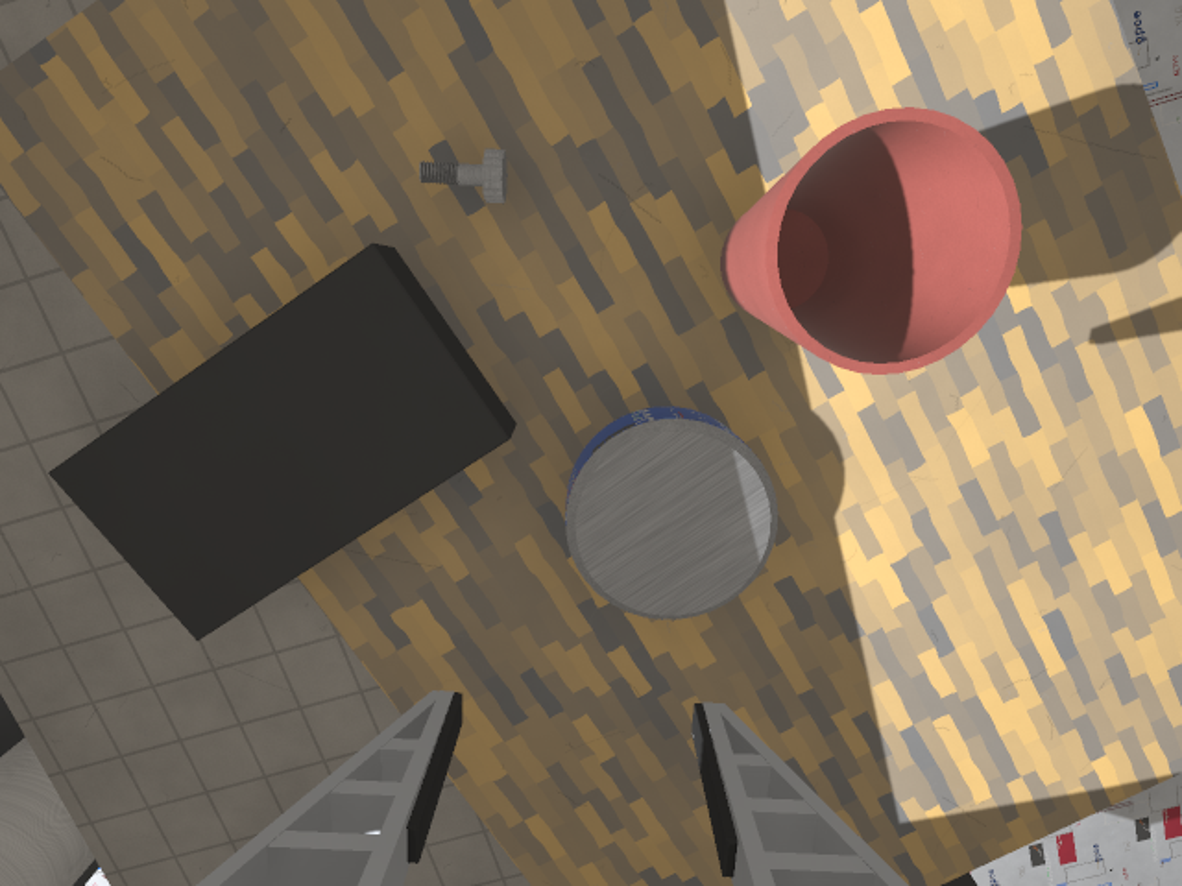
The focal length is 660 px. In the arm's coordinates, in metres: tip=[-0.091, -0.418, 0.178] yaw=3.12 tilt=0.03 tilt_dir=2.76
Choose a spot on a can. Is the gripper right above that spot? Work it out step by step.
Can: pixel (669, 514)
Going straight down, the gripper lands at: (579, 443)
Offset right in the picture ≈ 0.035 m
Offset up in the picture ≈ -0.018 m
Picture right, in the arm's axes = (cos(yaw), sin(yaw)) = (cos(3.12), sin(3.12)) = (-1.000, 0.022)
Picture up, in the arm's axes = (-sin(yaw), cos(yaw)) = (-0.022, -1.000)
Move = offset right × picture right + offset up × picture up = 0.035 × (-1.000, 0.022) + (-0.018) × (-0.022, -1.000) = (-0.035, 0.019) m
Goal = tip + move = (-0.091, -0.418) + (-0.035, 0.019) = (-0.126, -0.399) m
Length of the move = √((-0.035)² + 0.019²) = 0.040 m
Lined up (within 0.02 m)? 0.040 ≥ 0.02, so no
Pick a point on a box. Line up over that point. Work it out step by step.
Box: pixel (289, 442)
Going straight down, the gripper lands at: (579, 443)
Offset right in the picture ≈ -0.112 m
Offset up in the picture ≈ 0.004 m
Picture right, in the arm's axes = (cos(yaw), sin(yaw)) = (cos(3.12), sin(3.12)) = (-1.000, 0.022)
Picture up, in the arm's axes = (-sin(yaw), cos(yaw)) = (-0.022, -1.000)
Move = offset right × picture right + offset up × picture up = -0.112 × (-1.000, 0.022) + 0.004 × (-0.022, -1.000) = (0.112, -0.006) m
Goal = tip + move = (-0.091, -0.418) + (0.112, -0.006) = (0.021, -0.424) m
Length of the move = √(0.112² + (-0.006)²) = 0.112 m
Lined up already (within 0.02 m)? 0.112 ≥ 0.02, so no
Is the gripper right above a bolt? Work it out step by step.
Bolt: pixel (471, 174)
Going straight down, the gripper lands at: (579, 443)
Offset right in the picture ≈ -0.045 m
Offset up in the picture ≈ 0.106 m
Picture right, in the arm's axes = (cos(yaw), sin(yaw)) = (cos(3.12), sin(3.12)) = (-1.000, 0.022)
Picture up, in the arm's axes = (-sin(yaw), cos(yaw)) = (-0.022, -1.000)
Move = offset right × picture right + offset up × picture up = -0.045 × (-1.000, 0.022) + 0.106 × (-0.022, -1.000) = (0.043, -0.107) m
Goal = tip + move = (-0.091, -0.418) + (0.043, -0.107) = (-0.048, -0.525) m
Length of the move = √(0.043² + (-0.107)²) = 0.115 m
Lined up (within 0.02 m)? 0.115 ≥ 0.02, so no
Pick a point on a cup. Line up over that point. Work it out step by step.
Cup: pixel (881, 242)
Going straight down, the gripper lands at: (579, 443)
Offset right in the picture ≈ 0.100 m
Offset up in the picture ≈ 0.086 m
Picture right, in the arm's axes = (cos(yaw), sin(yaw)) = (cos(3.12), sin(3.12)) = (-1.000, 0.022)
Picture up, in the arm's axes = (-sin(yaw), cos(yaw)) = (-0.022, -1.000)
Move = offset right × picture right + offset up × picture up = 0.100 × (-1.000, 0.022) + 0.086 × (-0.022, -1.000) = (-0.102, -0.084) m
Goal = tip + move = (-0.091, -0.418) + (-0.102, -0.084) = (-0.193, -0.502) m
Length of the move = √((-0.102)² + (-0.084)²) = 0.132 m
Lined up already (within 0.02 m)? 0.132 ≥ 0.02, so no
